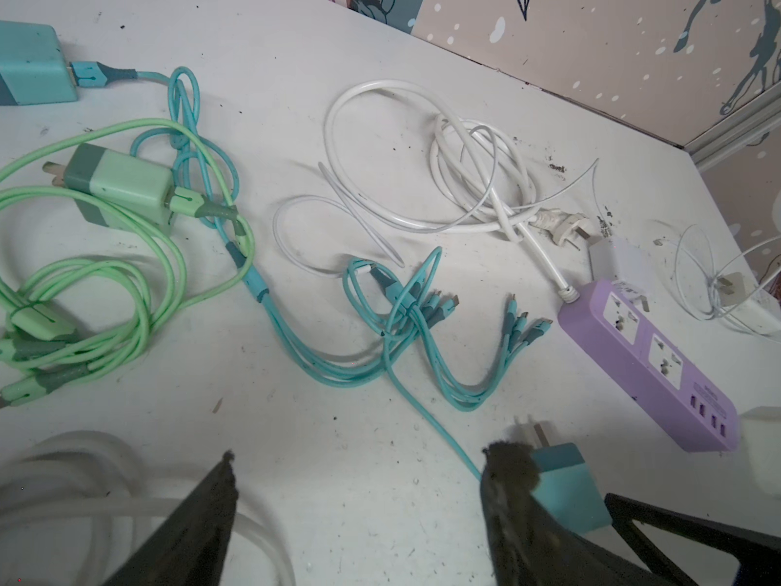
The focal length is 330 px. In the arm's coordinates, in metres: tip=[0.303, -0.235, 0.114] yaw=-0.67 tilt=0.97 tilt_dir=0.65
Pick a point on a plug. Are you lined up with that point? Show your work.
Plug: at (11, 57)
Going straight down, the gripper lands at: (288, 469)
Gap right in the picture ≈ -0.186 m
Gap up in the picture ≈ 0.205 m
Picture right, in the arm's axes = (cos(yaw), sin(yaw)) = (cos(-0.67), sin(-0.67)) = (0.784, -0.621)
Picture up, in the arm's axes = (-sin(yaw), cos(yaw)) = (0.621, 0.784)
Move = gap right * picture right + gap up * picture up = -0.186 * (0.784, -0.621) + 0.205 * (0.621, 0.784) = (-0.019, 0.276) m
New position = tip + move = (0.303, -0.235) + (-0.019, 0.276) = (0.284, 0.041) m
Length of the move = sqrt((-0.019)^2 + 0.276^2) = 0.277 m
Lined up (within 0.02 m)? 0.277 >= 0.02, so no
